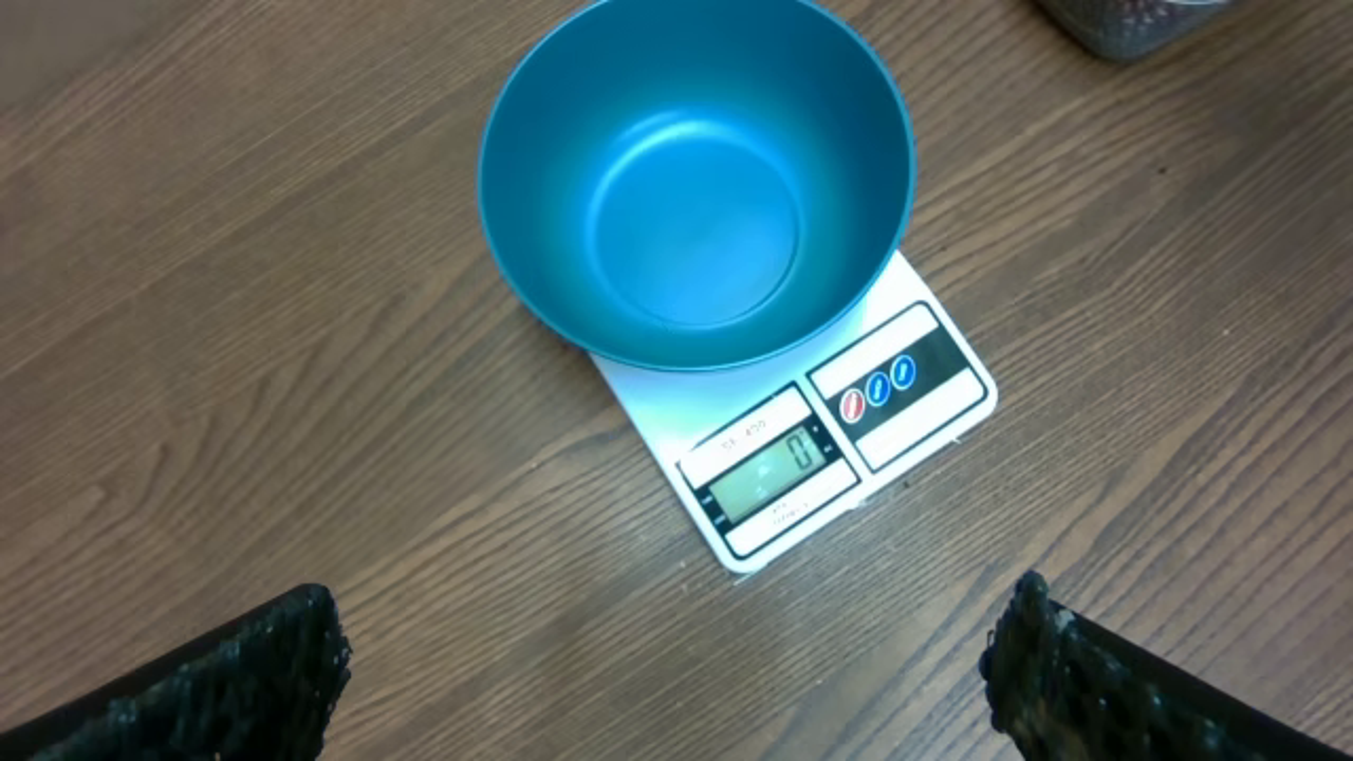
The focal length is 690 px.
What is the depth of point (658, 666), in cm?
31.5
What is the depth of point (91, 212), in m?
0.399
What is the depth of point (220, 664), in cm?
7.1
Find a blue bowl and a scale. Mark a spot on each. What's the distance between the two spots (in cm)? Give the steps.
Blue bowl: at (698, 159), depth: about 33.4 cm
Scale: at (787, 434), depth: about 31.7 cm
Difference in the image plane: about 13.8 cm
Depth difference = 33.4 - 31.7 = 1.7 cm
Straight-line distance = sqrt(difference in the image plane^2 + depth difference^2) = sqrt(13.8^2 + 1.7^2) = 13.9 cm
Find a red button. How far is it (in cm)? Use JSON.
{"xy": [853, 402], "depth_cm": 31.9}
